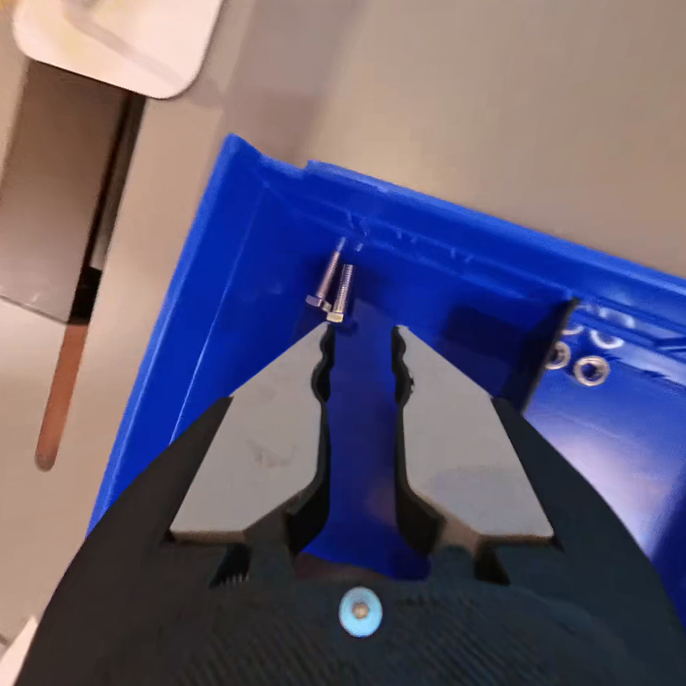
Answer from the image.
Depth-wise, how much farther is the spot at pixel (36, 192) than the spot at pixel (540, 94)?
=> It's 9.6cm farther away.
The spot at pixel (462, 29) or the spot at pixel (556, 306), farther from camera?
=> It's the spot at pixel (462, 29).
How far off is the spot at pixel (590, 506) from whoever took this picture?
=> I'd estimate 6.4cm.
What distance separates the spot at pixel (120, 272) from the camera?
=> The camera is 28.2cm from the spot at pixel (120, 272).
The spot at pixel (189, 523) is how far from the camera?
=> It's 6.5cm away.
